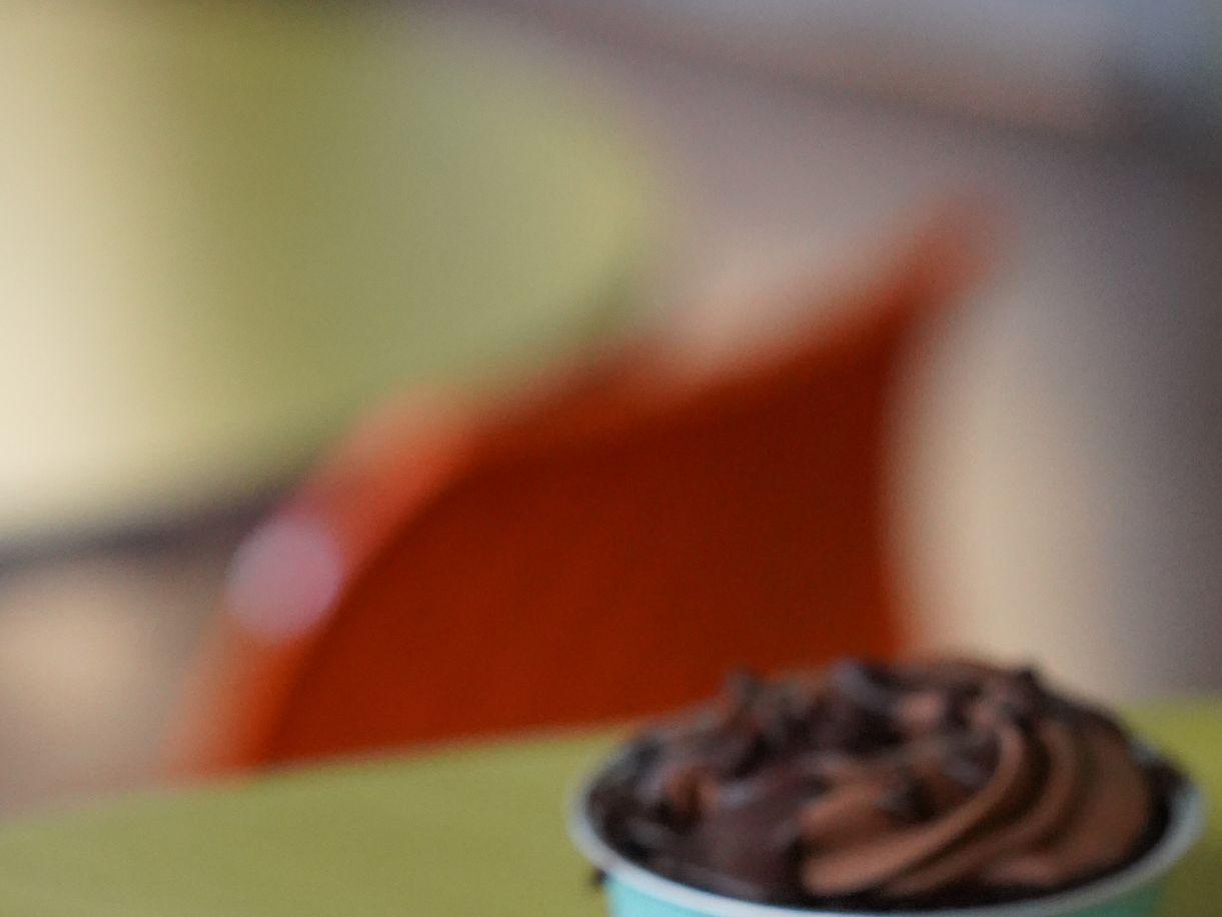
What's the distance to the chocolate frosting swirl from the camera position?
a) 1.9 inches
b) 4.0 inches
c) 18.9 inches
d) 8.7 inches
c
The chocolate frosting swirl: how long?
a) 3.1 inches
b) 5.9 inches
a
